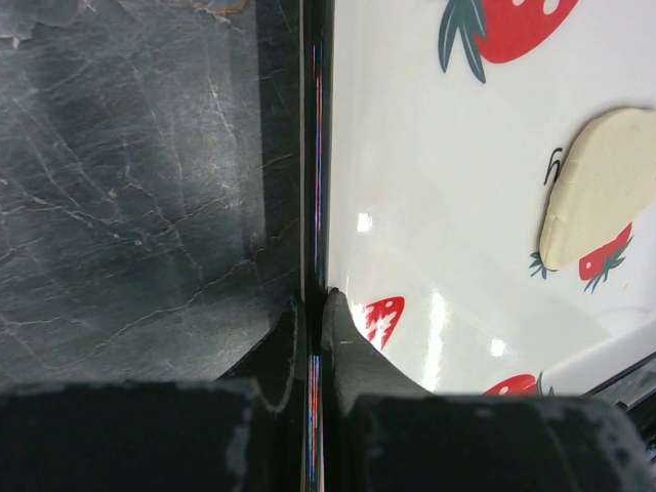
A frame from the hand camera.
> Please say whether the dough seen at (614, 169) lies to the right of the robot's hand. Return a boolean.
true
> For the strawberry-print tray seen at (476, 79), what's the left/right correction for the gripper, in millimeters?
The lateral move that lines the hand up with the strawberry-print tray seen at (476, 79) is 55 mm to the right.
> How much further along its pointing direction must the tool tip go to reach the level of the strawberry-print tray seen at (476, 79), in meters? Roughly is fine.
Ignoring sideways offset, the strawberry-print tray seen at (476, 79) is ahead of the fingertips along the gripper's pointing direction by 0.06 m.
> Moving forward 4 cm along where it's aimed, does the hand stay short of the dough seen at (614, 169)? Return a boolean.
true
